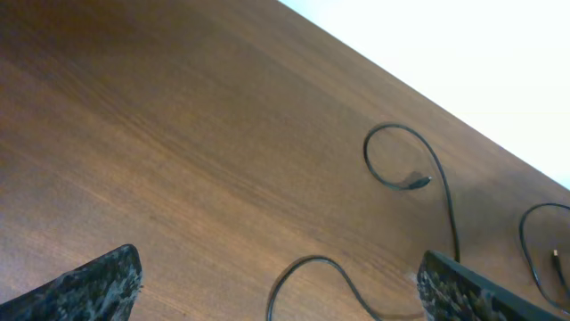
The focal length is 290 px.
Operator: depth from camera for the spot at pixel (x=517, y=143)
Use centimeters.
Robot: The camera is 65.6 cm from the spot at pixel (x=517, y=143).
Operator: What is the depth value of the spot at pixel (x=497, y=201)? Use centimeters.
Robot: About 61.4 cm from the camera.
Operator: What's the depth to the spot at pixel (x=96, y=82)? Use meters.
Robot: Depth: 0.441 m.
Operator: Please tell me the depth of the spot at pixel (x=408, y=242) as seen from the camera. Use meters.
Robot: The depth is 0.511 m.
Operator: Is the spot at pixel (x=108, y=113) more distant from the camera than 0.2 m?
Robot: Yes
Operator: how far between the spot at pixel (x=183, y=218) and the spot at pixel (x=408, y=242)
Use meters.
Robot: 0.381 m
